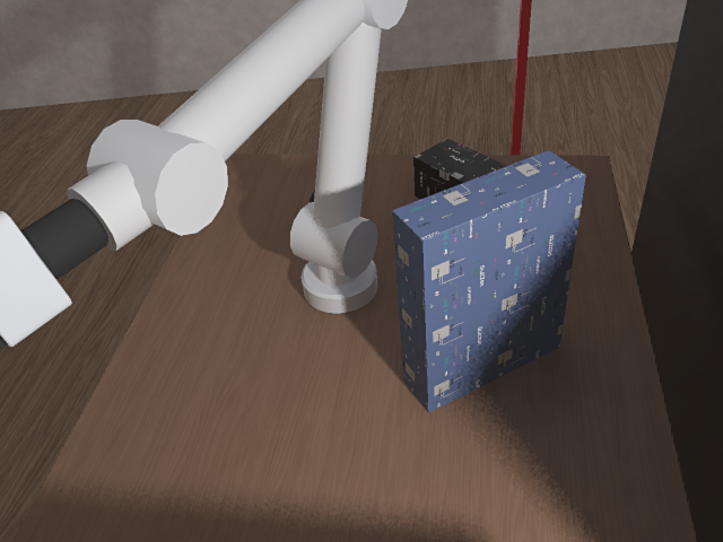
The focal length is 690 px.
pixel (x=658, y=298) camera depth = 114.2 centimetres
d(the box at (x=485, y=276), pixel (x=658, y=298)) = 55.2 centimetres
depth at the box at (x=485, y=276) = 72.5 centimetres
